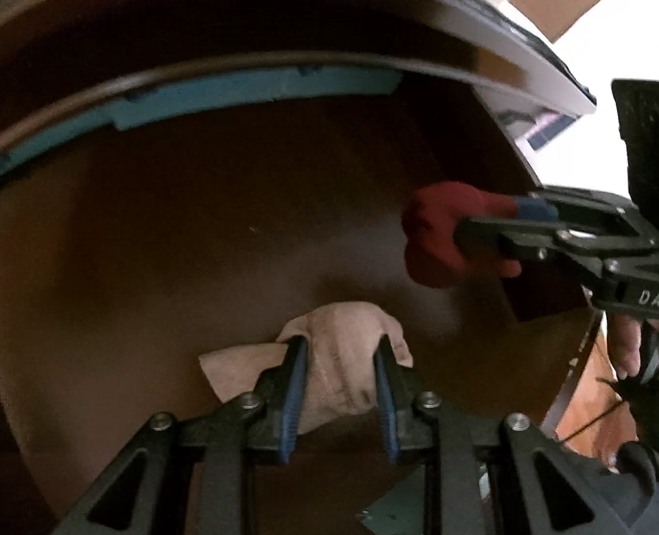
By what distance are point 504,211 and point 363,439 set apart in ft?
0.500

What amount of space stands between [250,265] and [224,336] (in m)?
0.044

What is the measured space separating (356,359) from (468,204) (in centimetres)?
9.4

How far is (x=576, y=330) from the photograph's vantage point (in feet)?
0.562

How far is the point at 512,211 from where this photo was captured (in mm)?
125

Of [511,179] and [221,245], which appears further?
[511,179]

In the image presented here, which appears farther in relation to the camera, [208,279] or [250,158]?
[250,158]

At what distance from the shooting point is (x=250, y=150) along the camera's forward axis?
0.638ft

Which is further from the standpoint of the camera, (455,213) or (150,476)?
(455,213)

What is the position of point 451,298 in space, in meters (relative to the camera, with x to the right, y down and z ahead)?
(0.096, 0.024, 0.218)

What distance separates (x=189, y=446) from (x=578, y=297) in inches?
10.41

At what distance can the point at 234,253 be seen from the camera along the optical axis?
171 millimetres

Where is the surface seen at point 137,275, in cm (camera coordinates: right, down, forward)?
(-11.1, 0.5, 14.6)

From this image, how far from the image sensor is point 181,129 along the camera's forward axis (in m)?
0.179

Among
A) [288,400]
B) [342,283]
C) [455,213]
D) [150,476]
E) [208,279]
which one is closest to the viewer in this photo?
[150,476]

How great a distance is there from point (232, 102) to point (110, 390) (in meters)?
0.208

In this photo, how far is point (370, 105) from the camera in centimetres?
25.5

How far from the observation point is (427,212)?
141 mm

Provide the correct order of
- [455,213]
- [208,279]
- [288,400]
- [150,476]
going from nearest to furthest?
[150,476], [288,400], [455,213], [208,279]

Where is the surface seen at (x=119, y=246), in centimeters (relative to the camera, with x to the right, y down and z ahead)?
(-12.6, -1.3, 14.5)

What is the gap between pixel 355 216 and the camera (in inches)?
8.26

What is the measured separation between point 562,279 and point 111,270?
1.053ft

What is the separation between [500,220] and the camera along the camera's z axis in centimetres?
11.9
